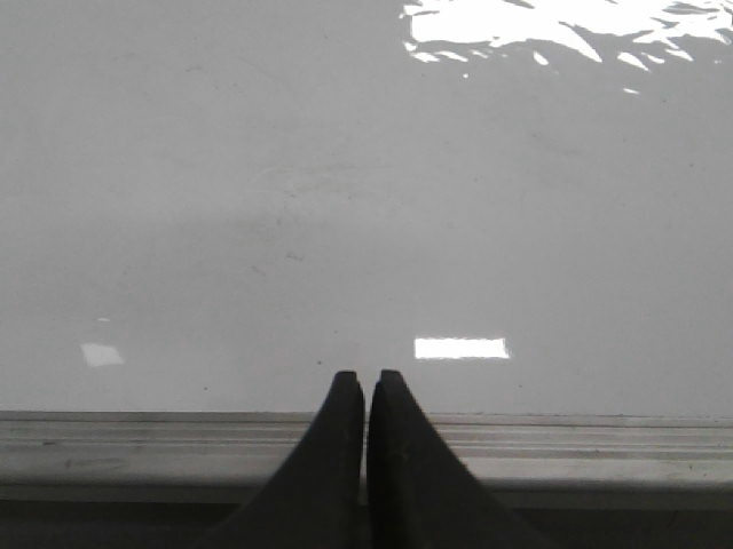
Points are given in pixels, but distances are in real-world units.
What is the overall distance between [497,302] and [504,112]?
2.35 inches

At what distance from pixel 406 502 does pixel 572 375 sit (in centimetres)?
11.7

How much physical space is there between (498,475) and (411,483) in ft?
0.343

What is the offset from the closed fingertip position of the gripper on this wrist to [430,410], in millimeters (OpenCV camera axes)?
(20, 15, 57)

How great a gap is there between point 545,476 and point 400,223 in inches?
3.40

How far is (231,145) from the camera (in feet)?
0.596

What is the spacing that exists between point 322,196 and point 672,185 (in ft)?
0.353

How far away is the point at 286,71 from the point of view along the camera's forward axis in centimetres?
18.2

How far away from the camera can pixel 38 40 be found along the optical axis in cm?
18.6

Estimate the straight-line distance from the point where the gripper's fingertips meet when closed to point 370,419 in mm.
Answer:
21

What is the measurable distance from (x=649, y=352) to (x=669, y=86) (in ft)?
0.269

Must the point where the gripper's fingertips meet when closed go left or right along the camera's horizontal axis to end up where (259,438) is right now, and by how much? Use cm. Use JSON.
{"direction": "left", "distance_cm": 3.3}

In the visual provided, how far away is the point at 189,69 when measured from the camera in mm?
184

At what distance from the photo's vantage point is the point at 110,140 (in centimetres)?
18.3

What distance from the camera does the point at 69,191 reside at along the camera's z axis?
183mm

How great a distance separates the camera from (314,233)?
179 millimetres

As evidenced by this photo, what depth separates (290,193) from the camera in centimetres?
18.0

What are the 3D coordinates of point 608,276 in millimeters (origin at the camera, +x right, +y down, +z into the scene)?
(74, 7, 173)

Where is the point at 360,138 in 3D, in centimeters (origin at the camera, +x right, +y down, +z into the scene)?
(-0.2, -3.6, 18.0)

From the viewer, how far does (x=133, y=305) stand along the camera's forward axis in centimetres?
18.0

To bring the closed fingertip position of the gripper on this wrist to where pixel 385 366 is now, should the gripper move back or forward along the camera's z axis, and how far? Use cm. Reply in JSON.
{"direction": "forward", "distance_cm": 5.9}

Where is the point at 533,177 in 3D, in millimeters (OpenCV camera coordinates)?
(52, -23, 177)
